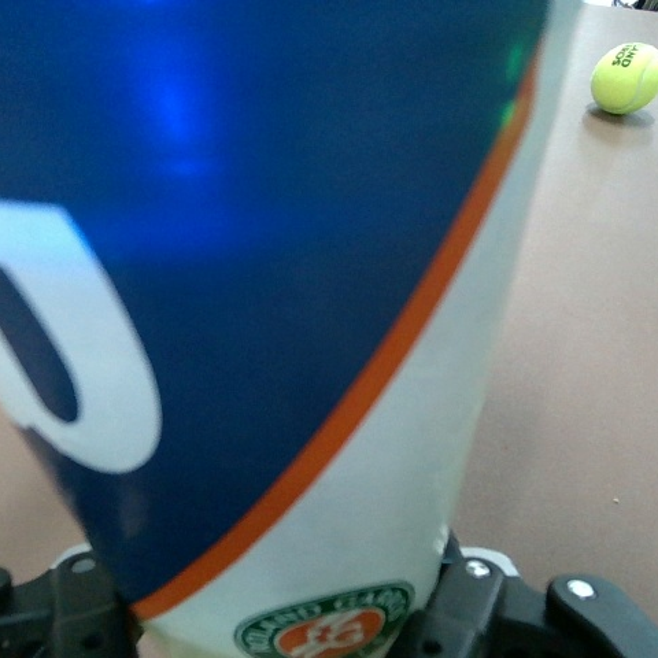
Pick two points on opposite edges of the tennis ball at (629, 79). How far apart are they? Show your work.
Physical size ≈ 6.8 cm
Edge pixels: (605, 55), (651, 100)
Size in pixels = sqrt((651 - 605)^2 + (100 - 55)^2) = 64 px
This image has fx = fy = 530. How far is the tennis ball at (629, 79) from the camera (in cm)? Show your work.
Distance = focal length * physical size / size in pixels = 530 * 6.8 / 64 = 56.3 cm
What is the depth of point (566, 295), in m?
0.34
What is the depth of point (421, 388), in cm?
6.1
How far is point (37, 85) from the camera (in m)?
0.04
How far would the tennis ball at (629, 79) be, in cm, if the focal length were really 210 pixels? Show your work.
Distance = focal length * physical size / size in pixels = 210 * 6.8 / 64 = 22.3 cm
